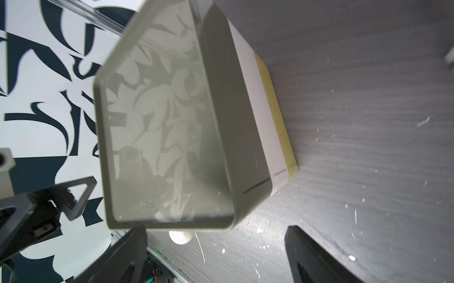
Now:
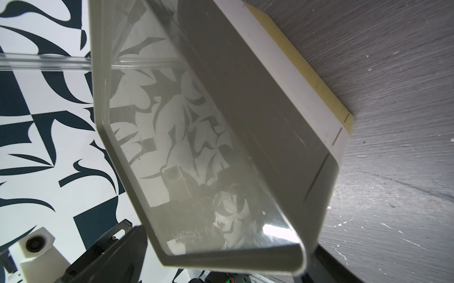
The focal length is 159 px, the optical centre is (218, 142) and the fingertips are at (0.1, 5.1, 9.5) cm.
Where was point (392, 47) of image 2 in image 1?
[332, 131]
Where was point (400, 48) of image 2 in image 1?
[336, 134]
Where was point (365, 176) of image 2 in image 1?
[292, 213]
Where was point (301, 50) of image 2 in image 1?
[281, 105]
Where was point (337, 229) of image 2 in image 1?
[261, 250]
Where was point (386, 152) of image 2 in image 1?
[309, 200]
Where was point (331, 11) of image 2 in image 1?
[307, 89]
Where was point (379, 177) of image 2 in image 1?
[300, 217]
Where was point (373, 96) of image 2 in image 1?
[313, 158]
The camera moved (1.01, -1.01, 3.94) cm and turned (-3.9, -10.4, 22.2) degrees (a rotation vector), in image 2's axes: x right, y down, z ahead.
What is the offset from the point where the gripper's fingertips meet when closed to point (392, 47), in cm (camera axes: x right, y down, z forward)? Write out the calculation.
Same point in image 1: (332, 131)
Lens distortion: small
With the camera's turn undone = (332, 131) rotated by (3.9, 10.4, -22.2) degrees = (367, 61)
Disparity in x = 367 - 392 = -25 px
Pixels from centre = 367 - 218 = 149 px
Depth = (focal length * move right - pixels from centre * move ahead) / disparity = (159 * 1.01 - 149 * 3.94) / (-25) = (160.59 - 587.06) / (-25) = -426.47 / (-25) = 17.1 cm
Right of the camera: about 18.7 cm
Down from the camera: about -9.6 cm
Offset = (right, down, depth) - fingertips = (18.7, -9.6, 17.1) - (0.1, 5.1, 9.5) = (18.6, -14.7, 7.6) cm
Is that point where the fingertips would close? no
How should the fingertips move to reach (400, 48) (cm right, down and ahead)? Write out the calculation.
Same point in image 1: (336, 134)
Lens distortion: small
With the camera's turn undone = (336, 134) rotated by (3.9, 10.4, -22.2) degrees = (373, 62)
Disparity in x = 373 - 400 = -27 px
Pixels from centre = 373 - 218 = 155 px
Depth = (focal length * move right - pixels from centre * move ahead) / disparity = (159 * 1.01 - 155 * 3.94) / (-27) = (160.59 - 610.7) / (-27) = -450.11 / (-27) = 16.7 cm
Right of the camera: about 19.1 cm
Down from the camera: about -9.3 cm
Offset = (right, down, depth) - fingertips = (19.1, -9.3, 16.7) - (0.1, 5.1, 9.5) = (19.0, -14.4, 7.2) cm
Is that point where the fingertips would close? no
